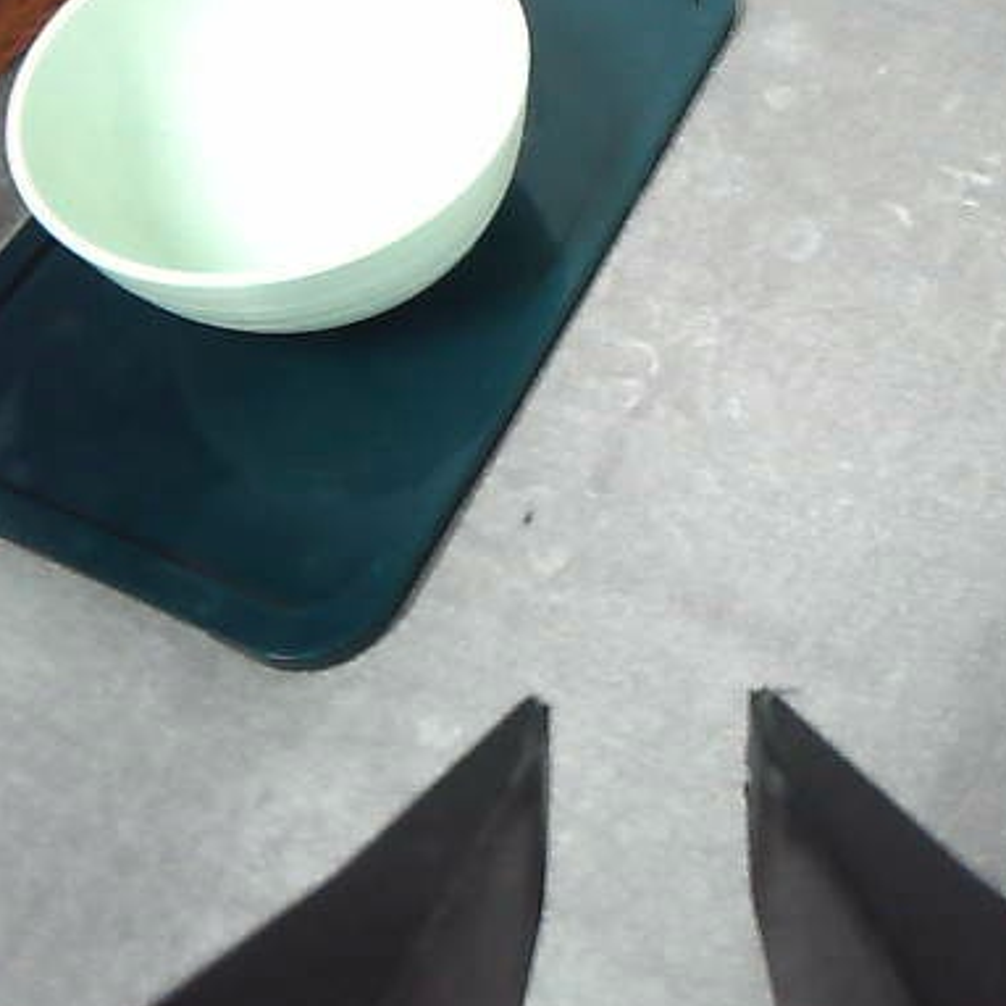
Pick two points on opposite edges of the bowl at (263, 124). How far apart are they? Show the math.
True span: about 13.2 cm
Edges: (11, 94), (522, 131)
Apparent span = sqrt((522 - 11)^2 + (131 - 94)^2) = 512 px
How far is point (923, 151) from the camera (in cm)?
36.5
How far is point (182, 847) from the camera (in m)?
0.278
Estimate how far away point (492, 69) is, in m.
0.323
